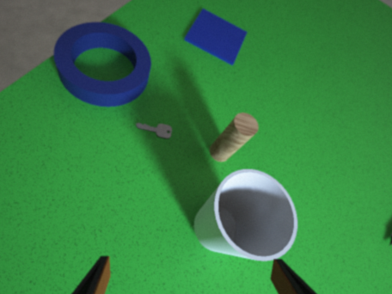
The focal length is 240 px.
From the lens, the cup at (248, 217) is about 255mm away.
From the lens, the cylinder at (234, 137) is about 258mm away.
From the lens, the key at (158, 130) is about 293mm away.
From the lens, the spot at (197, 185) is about 282mm away.
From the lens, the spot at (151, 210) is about 251mm away.
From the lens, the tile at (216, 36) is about 401mm away.
